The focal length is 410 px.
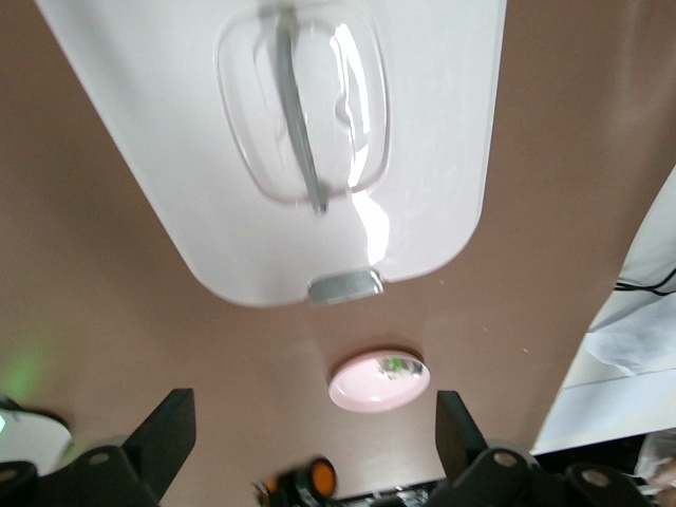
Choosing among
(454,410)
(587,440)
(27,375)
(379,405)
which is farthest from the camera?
(587,440)

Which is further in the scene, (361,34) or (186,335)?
(186,335)

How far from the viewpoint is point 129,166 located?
250 millimetres

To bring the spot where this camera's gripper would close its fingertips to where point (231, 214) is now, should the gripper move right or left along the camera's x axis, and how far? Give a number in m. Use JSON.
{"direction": "left", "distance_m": 0.065}

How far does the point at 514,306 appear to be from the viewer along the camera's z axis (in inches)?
25.78

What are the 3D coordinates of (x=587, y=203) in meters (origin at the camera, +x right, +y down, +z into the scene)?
(0.322, -0.072, 0.530)

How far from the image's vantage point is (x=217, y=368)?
649mm

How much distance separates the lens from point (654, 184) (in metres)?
0.526

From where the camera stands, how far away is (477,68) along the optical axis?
0.241 metres

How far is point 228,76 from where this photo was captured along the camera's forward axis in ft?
0.737

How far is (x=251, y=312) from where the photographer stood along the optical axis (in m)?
0.572

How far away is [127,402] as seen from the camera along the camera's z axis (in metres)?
0.680

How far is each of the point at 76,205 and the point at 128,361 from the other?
0.283 m

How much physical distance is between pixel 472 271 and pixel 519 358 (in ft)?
0.953

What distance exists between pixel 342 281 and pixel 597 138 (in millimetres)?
354

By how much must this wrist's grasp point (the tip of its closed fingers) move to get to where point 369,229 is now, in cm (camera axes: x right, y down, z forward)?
(3.1, -8.4, 14.4)

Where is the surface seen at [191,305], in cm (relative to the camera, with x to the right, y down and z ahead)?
(-20.0, 6.4, 54.7)

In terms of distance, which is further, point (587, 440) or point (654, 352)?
point (587, 440)

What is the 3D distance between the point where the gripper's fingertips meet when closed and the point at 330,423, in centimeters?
71.9

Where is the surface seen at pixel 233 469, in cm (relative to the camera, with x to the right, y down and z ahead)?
(-24.2, 47.7, 91.8)

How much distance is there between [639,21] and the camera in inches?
15.14

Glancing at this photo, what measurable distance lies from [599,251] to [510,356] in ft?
0.849

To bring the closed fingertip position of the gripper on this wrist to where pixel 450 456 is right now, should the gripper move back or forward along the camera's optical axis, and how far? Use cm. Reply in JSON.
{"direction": "back", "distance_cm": 3.3}

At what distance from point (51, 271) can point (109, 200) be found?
0.135 m

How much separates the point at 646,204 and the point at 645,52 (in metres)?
0.223

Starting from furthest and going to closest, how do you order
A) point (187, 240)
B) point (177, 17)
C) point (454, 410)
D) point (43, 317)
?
point (43, 317) > point (187, 240) > point (177, 17) > point (454, 410)
